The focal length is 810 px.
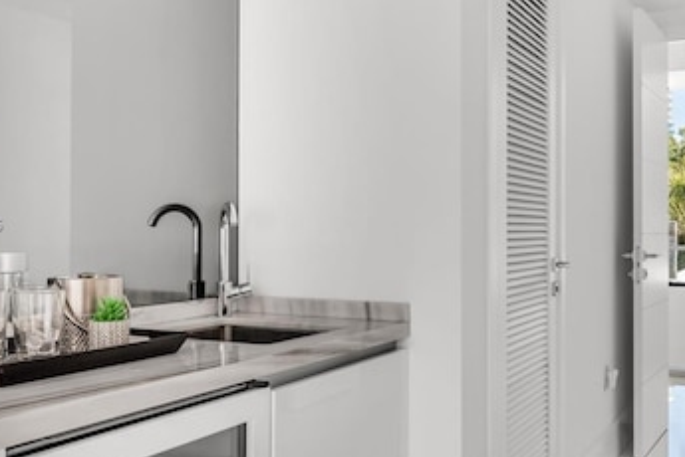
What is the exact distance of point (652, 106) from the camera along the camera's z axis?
4063 mm

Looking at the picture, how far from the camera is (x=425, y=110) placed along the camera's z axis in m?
2.16

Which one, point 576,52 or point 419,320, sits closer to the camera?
point 419,320

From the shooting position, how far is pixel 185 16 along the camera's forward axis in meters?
2.36

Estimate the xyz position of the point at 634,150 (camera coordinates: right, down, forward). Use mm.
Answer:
(1429, -384, 3890)

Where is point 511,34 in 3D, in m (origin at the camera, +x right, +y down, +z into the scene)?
(0.56, -0.64, 2.65)

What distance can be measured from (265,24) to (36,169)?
0.86m

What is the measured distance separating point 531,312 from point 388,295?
82 centimetres

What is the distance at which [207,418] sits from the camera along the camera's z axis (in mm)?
1510

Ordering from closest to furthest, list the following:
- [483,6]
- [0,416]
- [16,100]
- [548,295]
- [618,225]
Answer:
[0,416], [16,100], [483,6], [548,295], [618,225]

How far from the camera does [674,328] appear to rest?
7.02 meters

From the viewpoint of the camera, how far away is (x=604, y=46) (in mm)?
3839

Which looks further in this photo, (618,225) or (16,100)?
(618,225)

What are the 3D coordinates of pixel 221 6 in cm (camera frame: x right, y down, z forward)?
(-36, -66, 244)

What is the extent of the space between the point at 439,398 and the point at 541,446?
0.93m

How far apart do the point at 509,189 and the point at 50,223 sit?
1410 millimetres

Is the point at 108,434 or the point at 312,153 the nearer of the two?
the point at 108,434

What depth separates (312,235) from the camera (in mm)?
2341

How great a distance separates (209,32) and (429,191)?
2.75 feet

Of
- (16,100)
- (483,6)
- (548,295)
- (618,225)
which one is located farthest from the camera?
(618,225)

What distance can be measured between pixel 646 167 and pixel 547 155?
1.20 meters

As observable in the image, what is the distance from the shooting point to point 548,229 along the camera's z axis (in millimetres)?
3003

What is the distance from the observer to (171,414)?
57.0 inches
